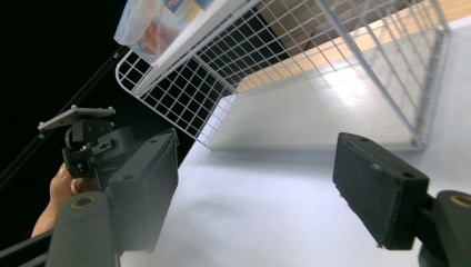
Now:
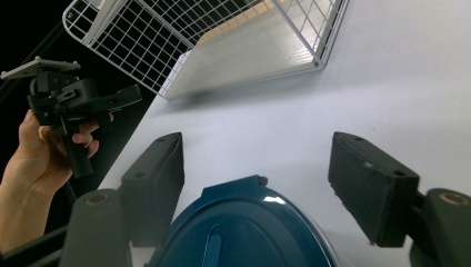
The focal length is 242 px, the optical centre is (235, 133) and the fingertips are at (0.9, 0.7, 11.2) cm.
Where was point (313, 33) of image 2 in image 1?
[403, 102]
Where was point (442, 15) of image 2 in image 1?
out of view
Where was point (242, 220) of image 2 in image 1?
out of view
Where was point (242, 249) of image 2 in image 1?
out of view
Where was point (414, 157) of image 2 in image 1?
out of view
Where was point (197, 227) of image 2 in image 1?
out of view
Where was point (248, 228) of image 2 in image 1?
out of view
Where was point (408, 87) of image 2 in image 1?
out of view
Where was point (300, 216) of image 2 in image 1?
out of view
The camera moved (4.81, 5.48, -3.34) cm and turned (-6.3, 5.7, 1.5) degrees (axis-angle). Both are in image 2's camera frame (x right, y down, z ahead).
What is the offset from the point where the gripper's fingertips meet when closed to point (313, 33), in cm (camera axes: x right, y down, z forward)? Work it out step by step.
Same point in image 1: (403, 102)
Lens distortion: small
Corrected for the turn = (403, 102) rotated by (6.3, -5.7, -1.5) degrees = (371, 73)
Parallax in x = 371 - 313 = 58 px
Pixels from centre = 371 - 235 = 136 px
Depth = (focal length * move right - pixels from centre * move ahead) / parallax = (242 * 4.81 - 136 * (-3.34)) / 58 = (1164.02 - (-454.24)) / 58 = 1618.26 / 58 = 27.9 cm
Right of the camera = (x - centre x) * depth / focal length = (313 - 235) * 27.9 / 242 = 9.0 cm
Down from the camera = (y - centre y) * depth / focal length = (33 - 133) * 27.9 / 242 = -11.5 cm
Offset = (right, down, depth) - fingertips = (9.0, -11.5, 27.9) - (0.9, 0.7, 11.2) = (8.1, -12.2, 16.7) cm
Would the fingertips close on that exact spot? no
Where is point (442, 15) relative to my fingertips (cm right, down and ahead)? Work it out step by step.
Same point in image 1: out of view, so can't triangulate
Depth by eye ≈ 19.4 cm
Right of the camera ≈ 16.8 cm
Down from the camera ≈ -9.5 cm
Offset = (right, down, depth) - fingertips = (16.8, -9.5, 19.4) - (0.9, 0.7, 11.2) = (15.9, -10.2, 8.2) cm
Would the fingertips close on that exact spot? no
